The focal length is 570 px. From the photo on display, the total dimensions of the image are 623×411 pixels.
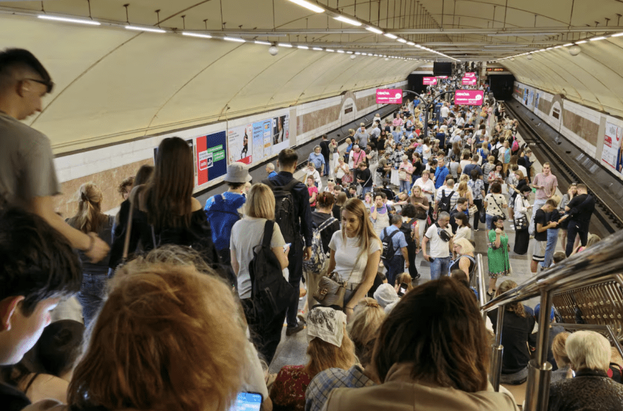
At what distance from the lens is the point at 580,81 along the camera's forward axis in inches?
896

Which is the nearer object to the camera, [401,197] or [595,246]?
[595,246]

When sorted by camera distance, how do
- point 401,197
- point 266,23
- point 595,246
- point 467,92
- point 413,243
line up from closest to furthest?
point 595,246, point 413,243, point 401,197, point 266,23, point 467,92

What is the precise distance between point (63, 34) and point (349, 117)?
99.6ft

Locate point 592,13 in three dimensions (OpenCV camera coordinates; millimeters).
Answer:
(5840, -3998, 11832)

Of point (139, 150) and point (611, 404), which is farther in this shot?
point (139, 150)

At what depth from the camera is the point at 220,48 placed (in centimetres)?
1300

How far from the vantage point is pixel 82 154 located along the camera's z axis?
11.1m

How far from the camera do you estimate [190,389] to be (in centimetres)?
121

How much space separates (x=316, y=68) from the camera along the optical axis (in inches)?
896

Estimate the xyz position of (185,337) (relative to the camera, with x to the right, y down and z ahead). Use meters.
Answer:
(-0.27, 0.29, 1.22)

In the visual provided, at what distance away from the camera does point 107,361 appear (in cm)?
120

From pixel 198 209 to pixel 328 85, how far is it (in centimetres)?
2652

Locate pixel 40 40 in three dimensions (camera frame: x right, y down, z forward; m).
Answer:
(-3.73, -2.27, 7.77)

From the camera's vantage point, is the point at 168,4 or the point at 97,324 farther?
the point at 168,4

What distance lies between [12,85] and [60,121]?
8.38m

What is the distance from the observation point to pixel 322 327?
305 centimetres

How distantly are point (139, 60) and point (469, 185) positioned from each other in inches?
273

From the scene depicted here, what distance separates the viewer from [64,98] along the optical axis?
9.70 m

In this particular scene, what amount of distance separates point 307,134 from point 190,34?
1845cm

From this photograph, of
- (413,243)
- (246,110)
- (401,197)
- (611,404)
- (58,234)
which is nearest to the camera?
(58,234)

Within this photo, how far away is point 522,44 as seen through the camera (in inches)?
673

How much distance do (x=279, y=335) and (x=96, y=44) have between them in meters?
6.21
